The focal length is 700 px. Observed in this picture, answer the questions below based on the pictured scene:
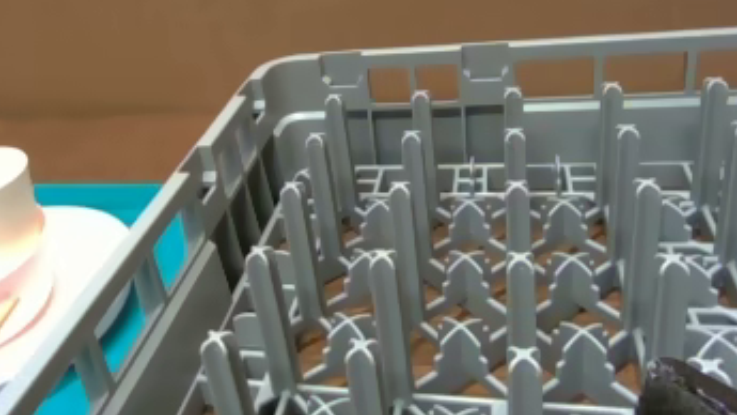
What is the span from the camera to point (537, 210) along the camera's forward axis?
0.43 meters

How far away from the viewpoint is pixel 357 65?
460 mm

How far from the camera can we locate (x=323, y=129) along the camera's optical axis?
48.0 cm

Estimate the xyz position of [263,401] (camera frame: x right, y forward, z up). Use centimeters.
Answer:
(-4.8, 32.1, -8.7)

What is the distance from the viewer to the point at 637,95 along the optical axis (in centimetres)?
44.1

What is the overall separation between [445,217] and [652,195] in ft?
0.50

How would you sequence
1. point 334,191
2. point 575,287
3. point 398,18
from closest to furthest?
point 575,287, point 334,191, point 398,18

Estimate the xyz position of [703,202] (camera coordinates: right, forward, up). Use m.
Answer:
(0.190, 0.416, 0.004)

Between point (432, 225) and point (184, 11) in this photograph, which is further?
point (184, 11)

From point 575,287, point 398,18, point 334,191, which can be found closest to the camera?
point 575,287

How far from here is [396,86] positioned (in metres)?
0.49

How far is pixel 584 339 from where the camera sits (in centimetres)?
31.6

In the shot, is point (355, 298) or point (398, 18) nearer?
point (355, 298)

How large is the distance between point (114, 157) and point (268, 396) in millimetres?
362

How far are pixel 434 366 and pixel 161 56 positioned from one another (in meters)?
0.46

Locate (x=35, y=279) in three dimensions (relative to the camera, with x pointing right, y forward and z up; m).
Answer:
(-0.191, 0.386, -0.041)

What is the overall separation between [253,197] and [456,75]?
6.54 inches

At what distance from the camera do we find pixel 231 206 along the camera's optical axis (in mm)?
398

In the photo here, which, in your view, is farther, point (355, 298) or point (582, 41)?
point (582, 41)

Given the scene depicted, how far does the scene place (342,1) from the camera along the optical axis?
23.14 inches

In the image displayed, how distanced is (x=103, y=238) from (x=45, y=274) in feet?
0.18

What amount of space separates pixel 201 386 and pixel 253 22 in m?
0.38

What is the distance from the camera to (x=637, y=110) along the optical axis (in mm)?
433
